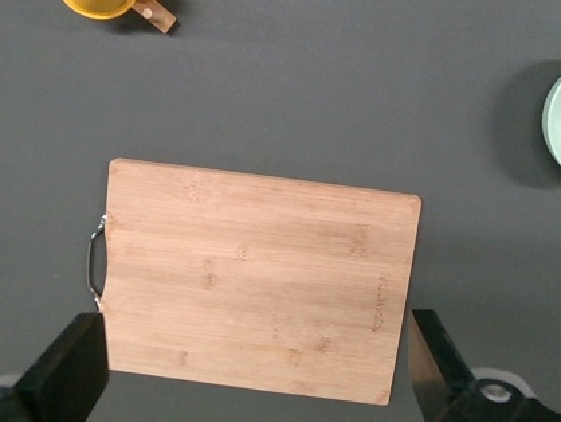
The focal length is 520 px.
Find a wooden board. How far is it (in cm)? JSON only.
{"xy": [251, 282], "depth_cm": 56.4}
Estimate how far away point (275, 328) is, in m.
0.569
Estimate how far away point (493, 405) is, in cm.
10.2
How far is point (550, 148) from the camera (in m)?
0.506
